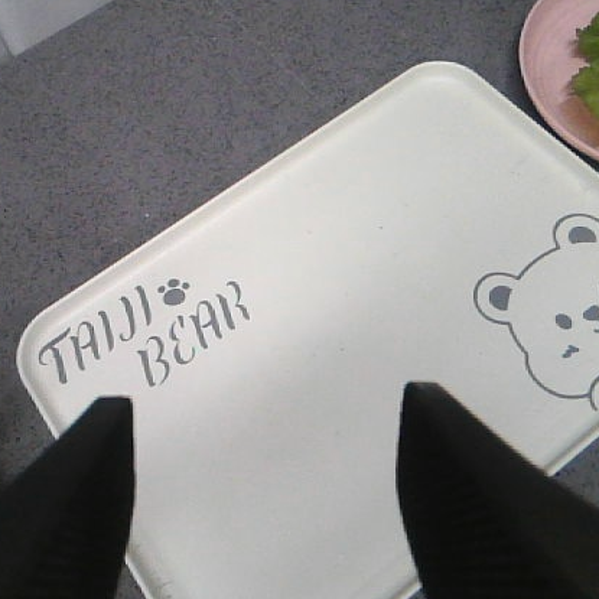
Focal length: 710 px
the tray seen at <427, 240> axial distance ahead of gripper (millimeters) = 341
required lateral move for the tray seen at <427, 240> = right
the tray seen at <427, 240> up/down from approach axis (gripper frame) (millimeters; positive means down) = 93
